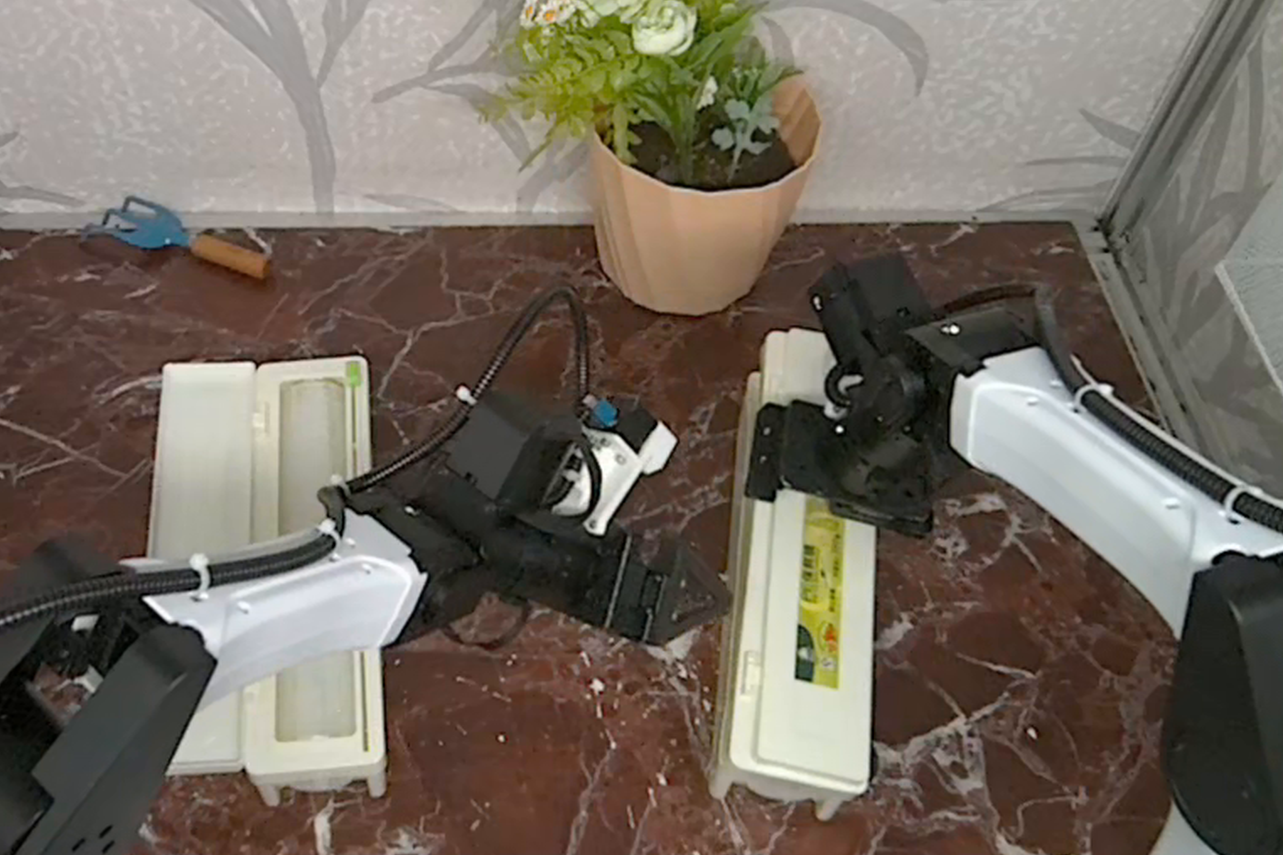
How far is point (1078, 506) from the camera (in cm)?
58.6
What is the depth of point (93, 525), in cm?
101.9
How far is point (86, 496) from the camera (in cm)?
103.4
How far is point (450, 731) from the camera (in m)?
0.905
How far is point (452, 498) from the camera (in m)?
0.732
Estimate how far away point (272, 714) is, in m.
0.835
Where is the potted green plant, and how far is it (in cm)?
(651, 51), 94.1 cm
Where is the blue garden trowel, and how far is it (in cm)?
(134, 221), 124.4 cm
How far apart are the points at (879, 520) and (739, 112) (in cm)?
40.0
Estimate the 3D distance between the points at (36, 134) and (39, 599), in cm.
80.8
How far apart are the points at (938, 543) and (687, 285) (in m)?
0.302
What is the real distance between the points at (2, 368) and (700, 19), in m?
0.683
